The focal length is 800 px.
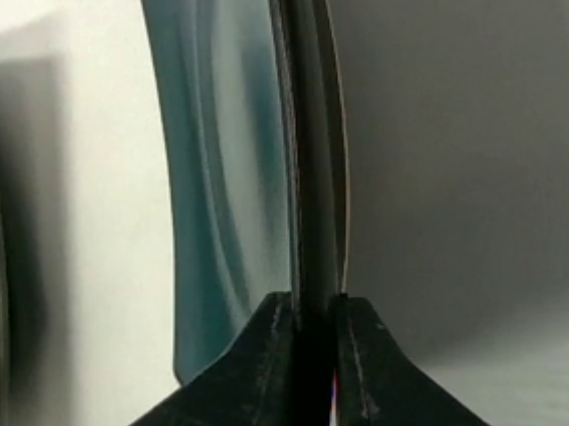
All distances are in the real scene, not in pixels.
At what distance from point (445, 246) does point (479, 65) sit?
0.165 feet

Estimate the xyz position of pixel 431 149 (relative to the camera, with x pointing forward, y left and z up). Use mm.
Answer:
(220, -41, 18)

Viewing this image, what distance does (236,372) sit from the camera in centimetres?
10.3

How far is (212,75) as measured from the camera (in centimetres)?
17.8

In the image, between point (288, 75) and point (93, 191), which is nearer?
point (288, 75)

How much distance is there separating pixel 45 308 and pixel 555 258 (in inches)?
10.15

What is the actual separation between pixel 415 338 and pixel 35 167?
0.220 m

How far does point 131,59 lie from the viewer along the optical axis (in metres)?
0.314

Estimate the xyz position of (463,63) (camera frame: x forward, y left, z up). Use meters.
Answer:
(0.210, -0.048, 0.040)

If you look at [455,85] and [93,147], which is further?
[93,147]

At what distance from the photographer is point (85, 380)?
35.8 centimetres

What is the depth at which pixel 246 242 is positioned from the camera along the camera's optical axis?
174 millimetres

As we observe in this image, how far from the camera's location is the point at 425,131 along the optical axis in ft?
0.725

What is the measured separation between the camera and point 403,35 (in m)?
0.223

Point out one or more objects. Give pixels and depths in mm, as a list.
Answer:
- teal plate (222, 65): 171 mm

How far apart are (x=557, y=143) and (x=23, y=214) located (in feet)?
0.897

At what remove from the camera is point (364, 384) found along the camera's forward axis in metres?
0.098

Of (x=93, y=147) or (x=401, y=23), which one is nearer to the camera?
(x=401, y=23)
